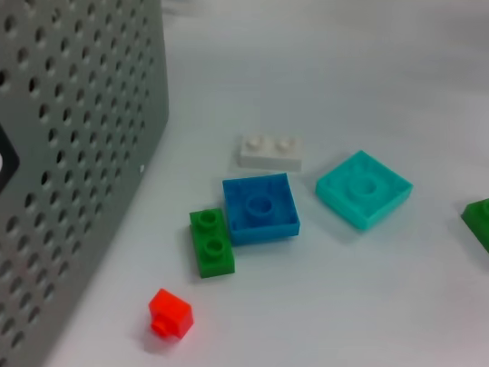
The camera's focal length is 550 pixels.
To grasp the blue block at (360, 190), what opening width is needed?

~0.032 metres

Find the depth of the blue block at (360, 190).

~0.263 metres

